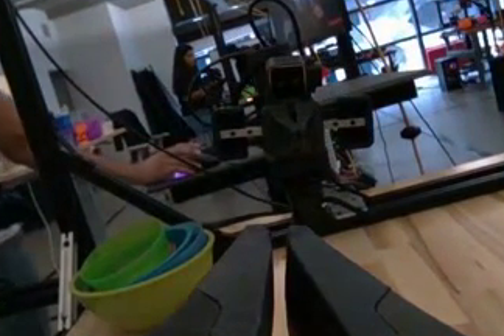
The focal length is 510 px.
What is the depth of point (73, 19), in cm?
524.3
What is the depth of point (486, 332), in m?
0.428
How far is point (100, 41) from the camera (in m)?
5.277
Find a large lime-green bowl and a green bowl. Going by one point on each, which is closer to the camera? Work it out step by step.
Large lime-green bowl: pixel (137, 305), depth: about 57.3 cm
Green bowl: pixel (126, 257), depth: about 67.1 cm
Comparison: 57.3 < 67.1
Answer: large lime-green bowl
